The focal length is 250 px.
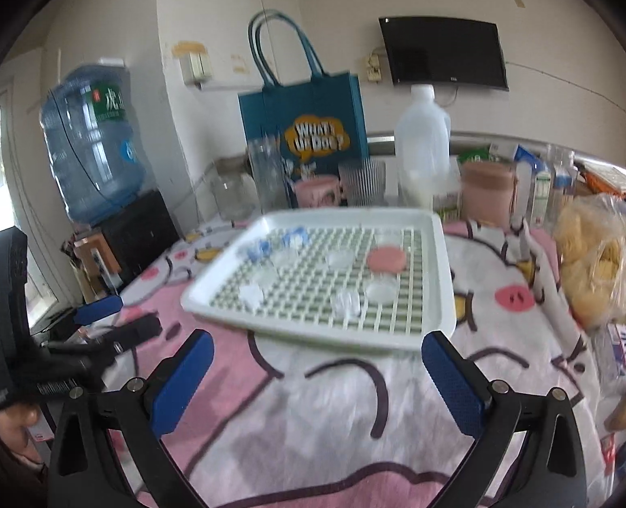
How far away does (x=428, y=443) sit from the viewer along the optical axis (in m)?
0.130

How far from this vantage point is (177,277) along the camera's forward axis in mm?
390

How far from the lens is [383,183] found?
16.74 inches

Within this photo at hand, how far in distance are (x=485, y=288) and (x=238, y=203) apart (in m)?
0.527

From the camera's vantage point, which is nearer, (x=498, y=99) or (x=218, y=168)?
(x=218, y=168)

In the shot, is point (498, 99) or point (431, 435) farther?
point (498, 99)

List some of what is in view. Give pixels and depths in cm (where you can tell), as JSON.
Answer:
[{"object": "ribbed glass", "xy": [361, 182]}, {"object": "pink mug", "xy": [314, 192], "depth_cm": 44.4}, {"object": "water bottle", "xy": [92, 146]}, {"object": "white jug", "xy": [424, 146], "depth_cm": 34.5}, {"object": "pink canister", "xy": [486, 190], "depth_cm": 30.4}, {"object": "food bag", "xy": [598, 263]}]

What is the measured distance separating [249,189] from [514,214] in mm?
647

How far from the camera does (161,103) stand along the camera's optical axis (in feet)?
1.552

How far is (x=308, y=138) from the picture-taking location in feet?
1.617

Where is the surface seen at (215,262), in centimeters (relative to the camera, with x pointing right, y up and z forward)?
(-14.6, -1.2, 35.2)

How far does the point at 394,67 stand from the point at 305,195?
126.7 cm

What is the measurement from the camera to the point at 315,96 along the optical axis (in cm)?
43.7

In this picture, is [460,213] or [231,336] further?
[460,213]

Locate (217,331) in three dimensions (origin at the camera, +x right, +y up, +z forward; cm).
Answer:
(-11.6, -9.3, 27.6)

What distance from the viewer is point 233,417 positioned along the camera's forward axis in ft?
0.583

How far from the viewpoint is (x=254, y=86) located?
2.582 feet

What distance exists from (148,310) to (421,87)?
56.3 centimetres
